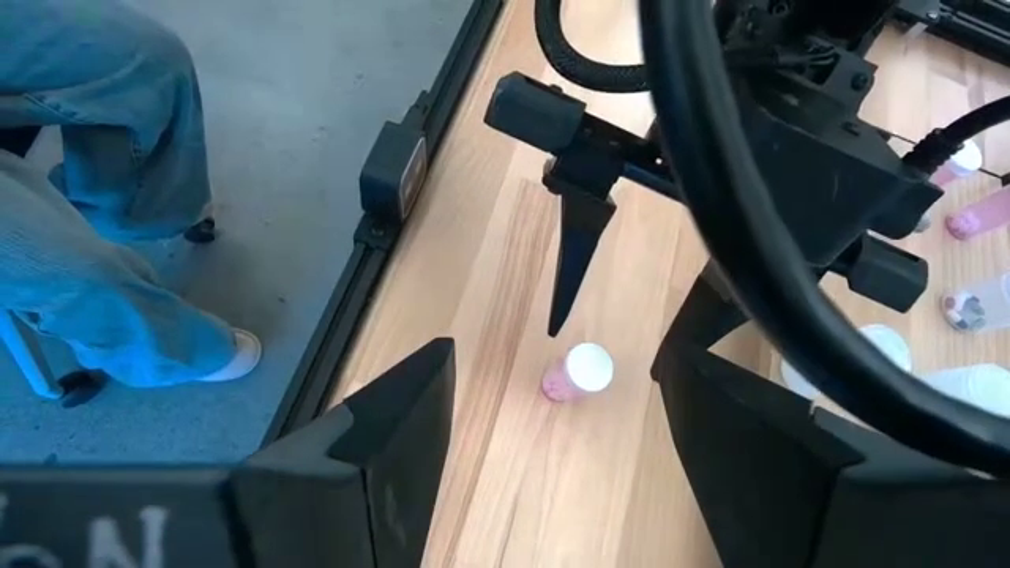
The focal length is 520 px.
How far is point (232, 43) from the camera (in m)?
1.279
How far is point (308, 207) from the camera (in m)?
1.167
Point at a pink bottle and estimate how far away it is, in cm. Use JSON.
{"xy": [579, 376], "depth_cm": 27.7}
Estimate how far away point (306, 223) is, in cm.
115.3
